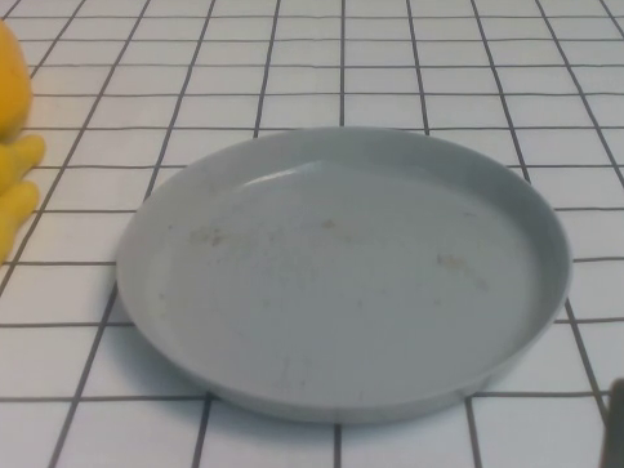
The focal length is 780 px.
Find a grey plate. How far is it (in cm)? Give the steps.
Pixel: (350, 276)
Opposite edges: (117, 275), (569, 275)
Size in pixels = 569 − 117 = 452 px
Physical size ≈ 18.9 cm
Distance = focal length × physical size ÷ size in pixels = 780 × 18.9 ÷ 452 = 32.6 cm
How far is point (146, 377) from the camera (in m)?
0.309
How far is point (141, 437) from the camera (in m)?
0.286
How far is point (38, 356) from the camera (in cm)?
31.7
